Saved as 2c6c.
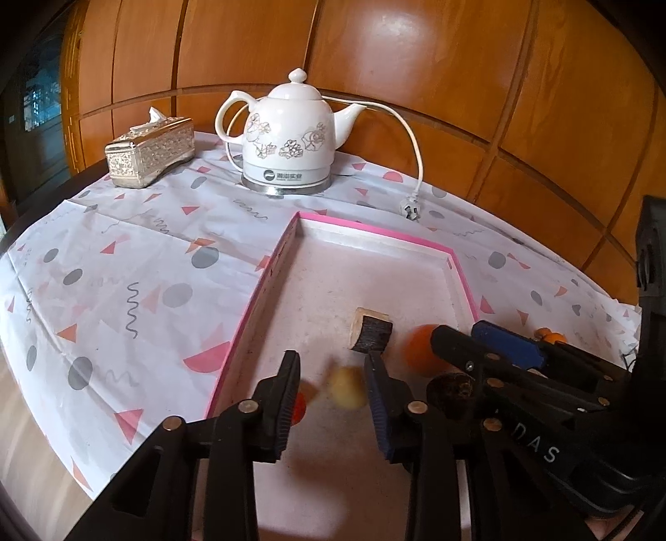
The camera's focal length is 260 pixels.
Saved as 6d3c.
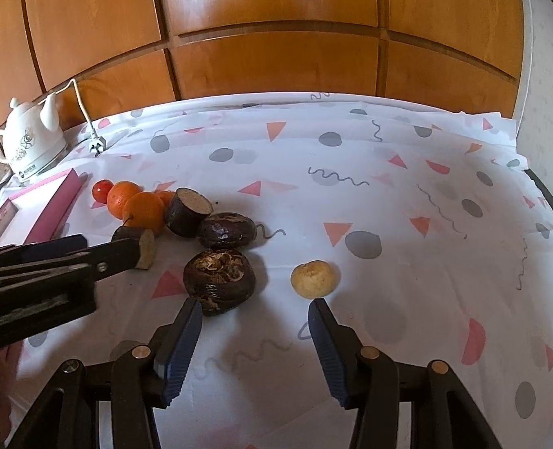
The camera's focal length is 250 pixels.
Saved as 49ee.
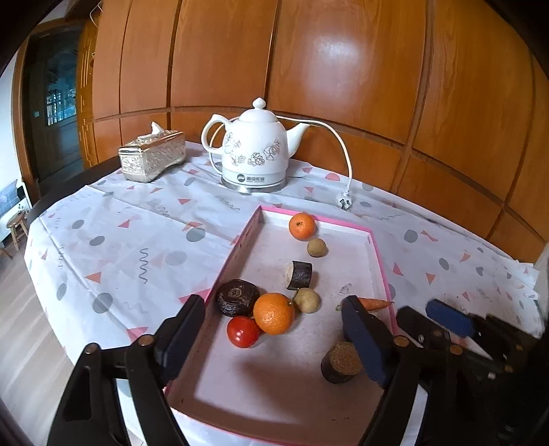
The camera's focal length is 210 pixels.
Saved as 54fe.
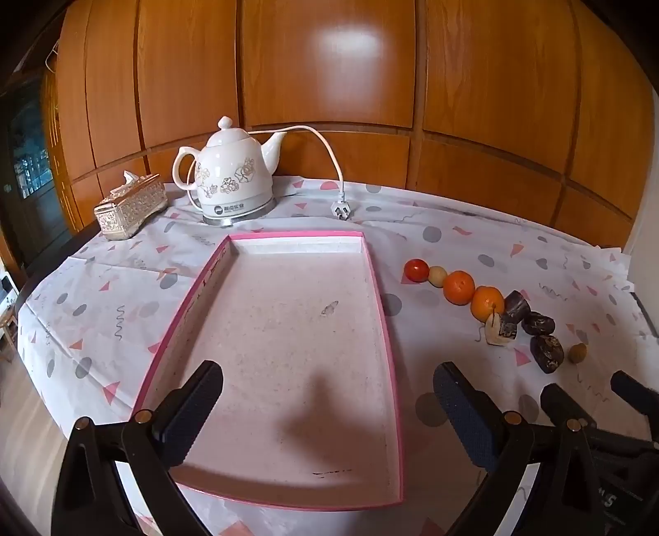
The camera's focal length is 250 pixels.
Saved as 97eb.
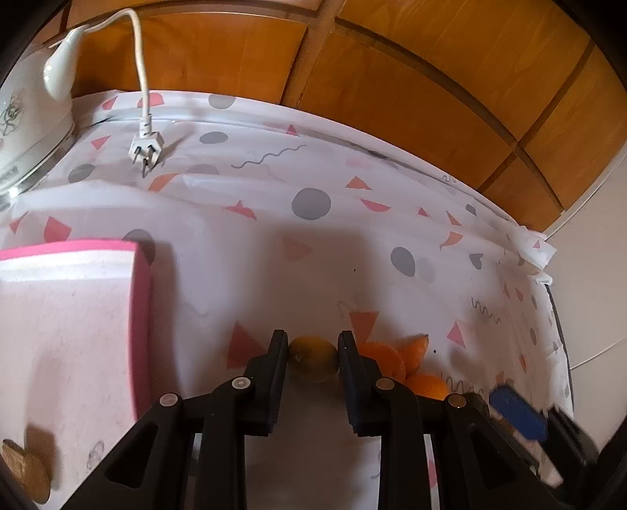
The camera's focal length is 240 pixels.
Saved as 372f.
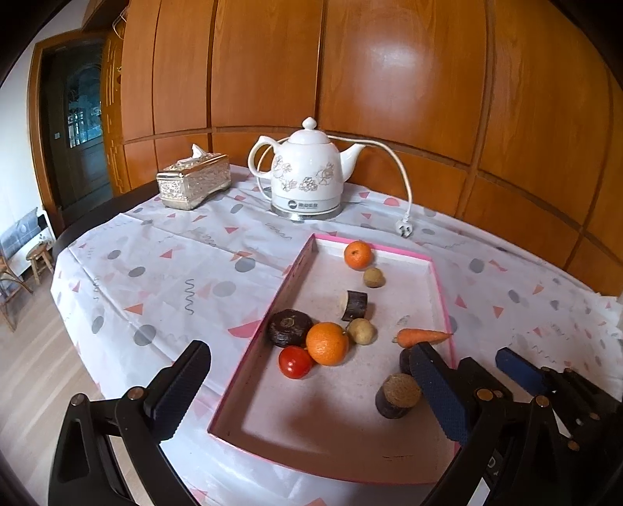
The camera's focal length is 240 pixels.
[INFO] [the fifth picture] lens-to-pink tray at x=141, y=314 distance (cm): 9.6
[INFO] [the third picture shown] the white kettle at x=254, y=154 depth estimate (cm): 38.5
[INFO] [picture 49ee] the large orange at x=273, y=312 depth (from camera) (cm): 17.5
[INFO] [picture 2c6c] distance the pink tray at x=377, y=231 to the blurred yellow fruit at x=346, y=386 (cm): 17.6
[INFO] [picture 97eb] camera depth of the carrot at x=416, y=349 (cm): 15.5
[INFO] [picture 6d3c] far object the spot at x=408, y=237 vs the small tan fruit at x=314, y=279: spot at x=408, y=237
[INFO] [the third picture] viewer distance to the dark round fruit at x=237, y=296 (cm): 19.8
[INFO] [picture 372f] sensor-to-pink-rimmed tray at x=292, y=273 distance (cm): 28.9
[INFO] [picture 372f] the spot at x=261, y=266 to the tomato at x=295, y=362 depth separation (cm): 14.1
